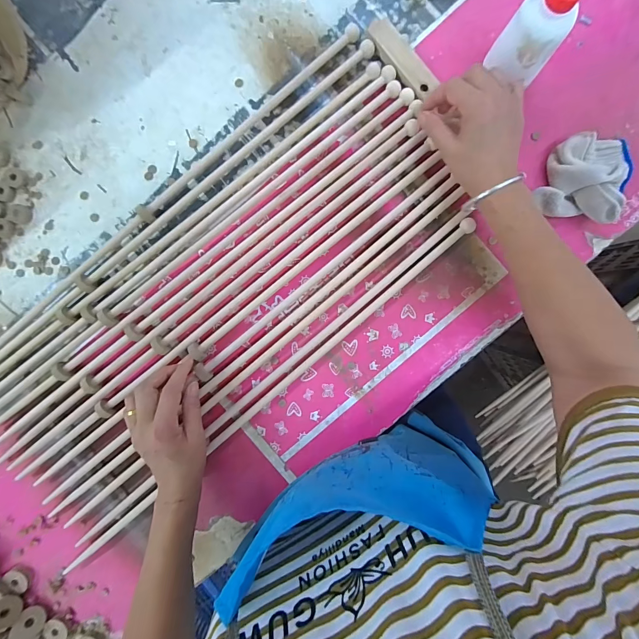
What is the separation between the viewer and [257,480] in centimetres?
44.4

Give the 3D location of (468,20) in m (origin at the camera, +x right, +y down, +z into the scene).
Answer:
(0.188, -0.376, 0.398)

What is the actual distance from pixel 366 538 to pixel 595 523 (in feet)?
0.510

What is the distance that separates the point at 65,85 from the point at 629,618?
71.7 centimetres

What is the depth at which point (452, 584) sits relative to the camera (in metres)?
0.201

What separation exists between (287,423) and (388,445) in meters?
0.140

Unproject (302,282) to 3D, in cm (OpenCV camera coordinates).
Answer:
(-2.2, -4.9, 42.8)

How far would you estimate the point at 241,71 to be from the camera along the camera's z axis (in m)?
0.415

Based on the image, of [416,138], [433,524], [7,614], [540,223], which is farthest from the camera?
[7,614]

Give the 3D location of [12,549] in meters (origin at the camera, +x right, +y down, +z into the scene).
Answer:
(-0.427, 0.321, 0.461)

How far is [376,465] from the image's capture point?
30.6 centimetres

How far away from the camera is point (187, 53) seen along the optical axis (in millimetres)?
418

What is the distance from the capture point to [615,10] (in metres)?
0.385

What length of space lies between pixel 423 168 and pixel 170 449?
45.2cm

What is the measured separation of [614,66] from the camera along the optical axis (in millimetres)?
393

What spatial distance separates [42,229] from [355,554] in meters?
0.537

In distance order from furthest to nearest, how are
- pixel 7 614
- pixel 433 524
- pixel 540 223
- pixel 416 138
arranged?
pixel 7 614, pixel 416 138, pixel 540 223, pixel 433 524

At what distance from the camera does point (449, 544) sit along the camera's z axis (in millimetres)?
218

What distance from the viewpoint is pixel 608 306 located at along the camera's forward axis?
295 mm

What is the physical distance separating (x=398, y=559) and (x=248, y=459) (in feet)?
0.858

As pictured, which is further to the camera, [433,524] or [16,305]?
[16,305]

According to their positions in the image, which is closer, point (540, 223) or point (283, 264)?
point (540, 223)

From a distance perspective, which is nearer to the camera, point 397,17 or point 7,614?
point 397,17
